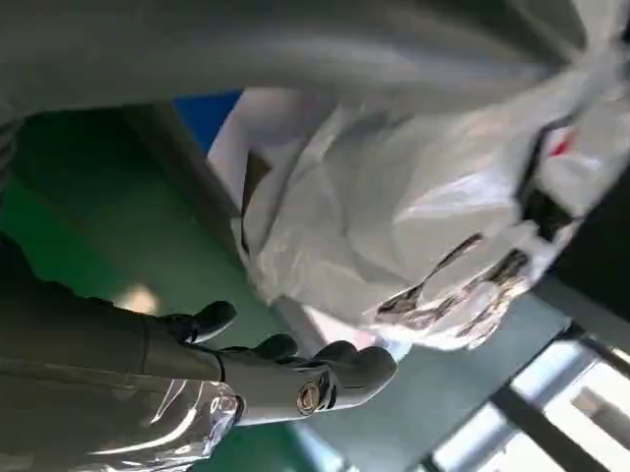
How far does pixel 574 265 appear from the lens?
0.742 ft

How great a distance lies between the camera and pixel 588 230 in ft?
0.76

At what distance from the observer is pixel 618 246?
223 millimetres

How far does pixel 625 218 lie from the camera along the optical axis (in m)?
0.23
